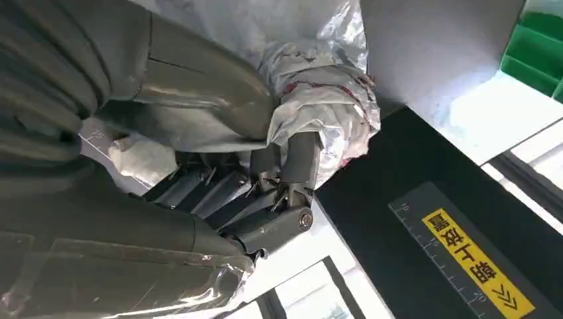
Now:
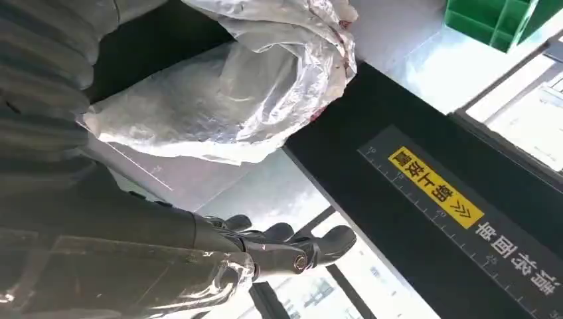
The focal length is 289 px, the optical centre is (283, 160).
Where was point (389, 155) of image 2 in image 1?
[423, 216]
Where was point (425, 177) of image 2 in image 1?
[464, 249]
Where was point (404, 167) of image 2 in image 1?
[440, 232]
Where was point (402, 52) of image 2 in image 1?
[448, 97]
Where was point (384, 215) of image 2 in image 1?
[411, 286]
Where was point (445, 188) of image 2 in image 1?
[487, 266]
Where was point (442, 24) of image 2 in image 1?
[497, 70]
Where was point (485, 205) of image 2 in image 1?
[538, 297]
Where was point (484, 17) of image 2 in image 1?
[549, 68]
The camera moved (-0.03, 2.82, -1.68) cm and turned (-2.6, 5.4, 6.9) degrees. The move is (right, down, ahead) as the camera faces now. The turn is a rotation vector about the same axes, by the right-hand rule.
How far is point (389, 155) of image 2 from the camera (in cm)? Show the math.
Match in image 1: (423, 216)
Lens distortion: small
With the camera's turn undone = (423, 216) rotated by (2.6, -5.4, -6.9) degrees = (395, 186)
Parallax in y = 186 - 155 = 31 px
Pixels from centre = 186 - 160 = 26 px
Depth = (focal length * move down - pixels from centre * move ahead) / parallax = (289 * 2.82 - 26 * (-1.68)) / 31 = (814.98 - (-43.68)) / 31 = 858.66 / 31 = 27.7 cm
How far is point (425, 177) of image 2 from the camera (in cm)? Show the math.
Match in image 1: (464, 249)
Lens distortion: small
With the camera's turn undone = (464, 249) rotated by (2.6, -5.4, -6.9) degrees = (434, 211)
Parallax in y = 211 - 177 = 34 px
Pixels from centre = 211 - 160 = 51 px
Depth = (focal length * move down - pixels from centre * move ahead) / parallax = (289 * 2.82 - 51 * (-1.68)) / 34 = (814.98 - (-85.68)) / 34 = 900.66 / 34 = 26.5 cm
